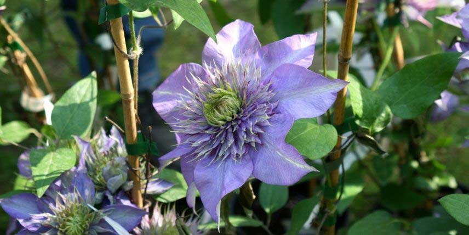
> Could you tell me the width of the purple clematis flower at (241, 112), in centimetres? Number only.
14
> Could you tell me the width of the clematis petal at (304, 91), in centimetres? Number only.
3
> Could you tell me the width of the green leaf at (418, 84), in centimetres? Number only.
3
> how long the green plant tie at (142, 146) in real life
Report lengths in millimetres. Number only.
23
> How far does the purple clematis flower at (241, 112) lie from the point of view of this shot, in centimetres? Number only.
51
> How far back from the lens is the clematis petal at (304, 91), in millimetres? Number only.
497
